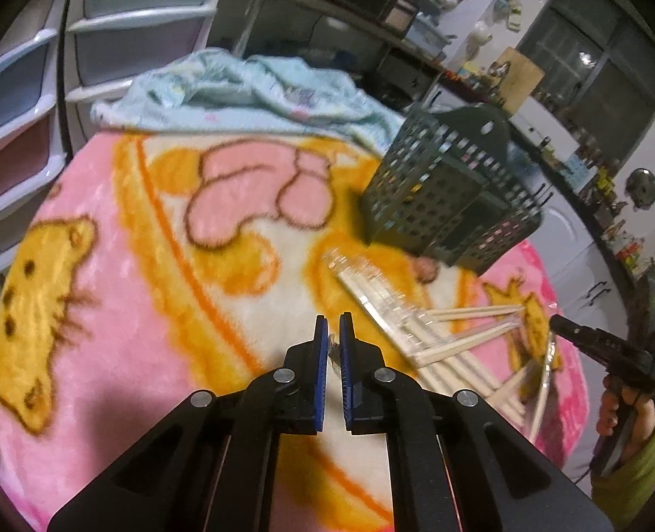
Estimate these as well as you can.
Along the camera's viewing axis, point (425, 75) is one hundred ten centimetres out.
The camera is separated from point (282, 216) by twenty-two centimetres.
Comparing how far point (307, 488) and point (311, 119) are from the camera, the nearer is point (307, 488).
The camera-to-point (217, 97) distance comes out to twenty-six centimetres.
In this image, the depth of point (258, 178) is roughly twenty-four centimetres.
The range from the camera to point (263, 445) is five centimetres.
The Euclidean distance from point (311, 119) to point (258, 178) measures fifteen centimetres.
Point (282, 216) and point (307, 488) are twenty centimetres apart.
